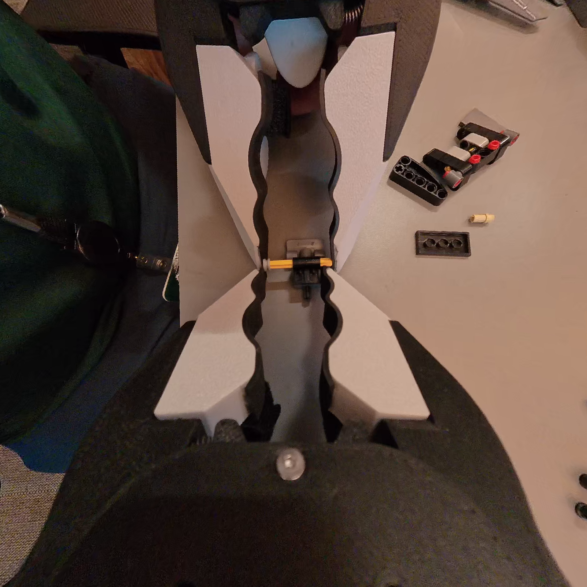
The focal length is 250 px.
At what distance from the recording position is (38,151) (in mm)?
137

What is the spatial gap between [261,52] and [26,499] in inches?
54.20

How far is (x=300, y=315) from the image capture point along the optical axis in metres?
0.154

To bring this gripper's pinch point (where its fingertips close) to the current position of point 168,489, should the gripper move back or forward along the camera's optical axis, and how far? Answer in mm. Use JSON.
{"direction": "back", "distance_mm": 107}

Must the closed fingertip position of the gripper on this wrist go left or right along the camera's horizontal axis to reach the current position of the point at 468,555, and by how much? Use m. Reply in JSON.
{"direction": "right", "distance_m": 0.027}

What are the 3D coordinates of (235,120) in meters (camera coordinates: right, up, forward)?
(-0.024, 0.073, 0.104)

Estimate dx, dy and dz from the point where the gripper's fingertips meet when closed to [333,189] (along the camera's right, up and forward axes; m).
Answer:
(0.018, 0.034, -0.037)

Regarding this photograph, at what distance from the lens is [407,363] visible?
0.076 m

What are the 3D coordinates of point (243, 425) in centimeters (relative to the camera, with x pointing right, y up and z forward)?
(-2.8, -7.4, 13.8)

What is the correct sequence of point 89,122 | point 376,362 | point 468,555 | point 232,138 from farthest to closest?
point 89,122 → point 232,138 → point 376,362 → point 468,555

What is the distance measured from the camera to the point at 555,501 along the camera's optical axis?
12.7 centimetres

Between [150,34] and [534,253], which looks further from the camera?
[150,34]

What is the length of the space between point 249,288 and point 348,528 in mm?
86

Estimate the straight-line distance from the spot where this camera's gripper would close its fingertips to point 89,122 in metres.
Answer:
0.190

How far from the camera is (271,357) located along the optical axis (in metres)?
0.149

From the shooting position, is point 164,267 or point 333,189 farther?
point 164,267

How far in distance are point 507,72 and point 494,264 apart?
15.3cm

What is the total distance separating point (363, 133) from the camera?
102 mm

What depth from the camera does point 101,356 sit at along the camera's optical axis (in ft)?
0.738

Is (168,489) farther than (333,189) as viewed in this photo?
No

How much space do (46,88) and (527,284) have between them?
0.319m

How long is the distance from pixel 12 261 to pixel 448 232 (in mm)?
251

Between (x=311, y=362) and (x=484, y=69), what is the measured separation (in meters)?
0.251

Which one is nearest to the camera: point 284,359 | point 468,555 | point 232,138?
point 468,555

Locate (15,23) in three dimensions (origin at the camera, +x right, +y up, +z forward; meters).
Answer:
(-0.173, 0.168, 0.153)

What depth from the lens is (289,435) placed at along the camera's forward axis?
139 millimetres

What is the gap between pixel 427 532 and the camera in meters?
0.041
